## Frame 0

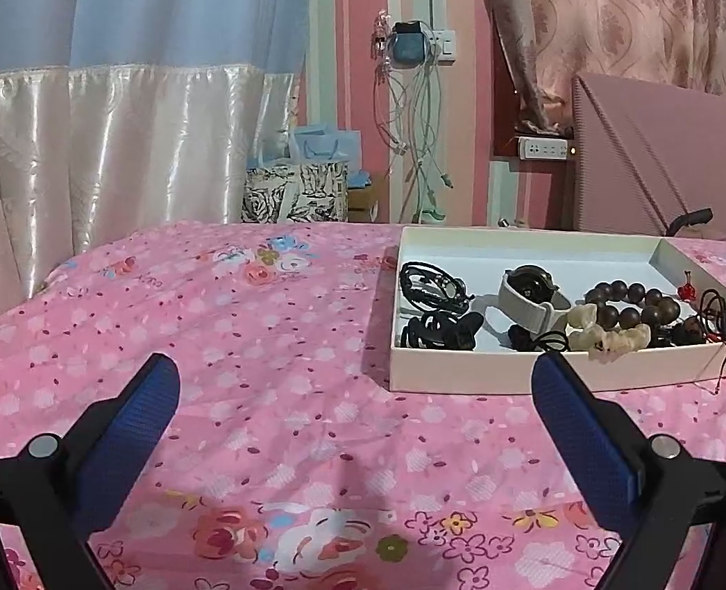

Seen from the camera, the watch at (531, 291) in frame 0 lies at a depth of 304 mm.
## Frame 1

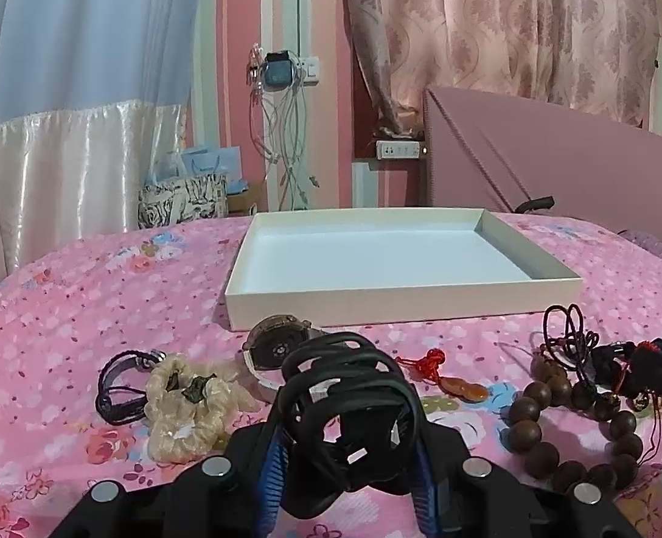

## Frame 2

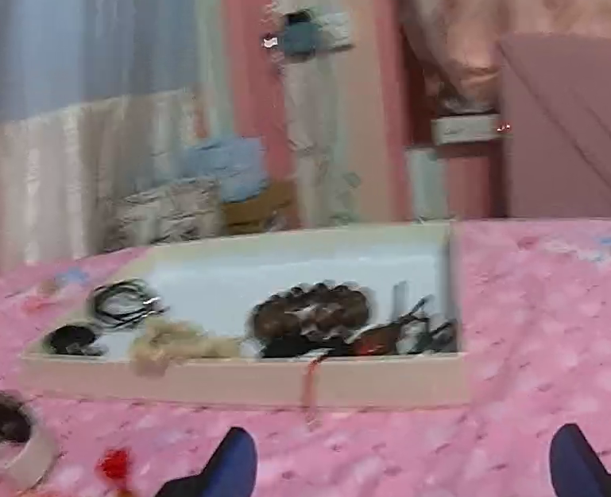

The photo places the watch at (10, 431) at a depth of 276 mm.
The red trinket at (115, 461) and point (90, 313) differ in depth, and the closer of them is the red trinket at (115, 461).
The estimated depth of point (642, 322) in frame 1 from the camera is 282 mm.
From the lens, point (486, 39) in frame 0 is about 982 mm away.
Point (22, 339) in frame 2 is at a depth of 440 mm.
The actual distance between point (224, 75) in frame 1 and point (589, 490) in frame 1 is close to 1290 mm.
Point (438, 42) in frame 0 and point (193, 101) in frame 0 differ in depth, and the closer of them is point (193, 101) in frame 0.
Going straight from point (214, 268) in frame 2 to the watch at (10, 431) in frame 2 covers 287 mm.
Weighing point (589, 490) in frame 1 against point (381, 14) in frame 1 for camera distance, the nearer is point (589, 490) in frame 1.
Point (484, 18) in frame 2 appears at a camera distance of 1016 mm.
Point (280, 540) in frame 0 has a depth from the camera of 168 mm.
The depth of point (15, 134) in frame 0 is 297 mm.
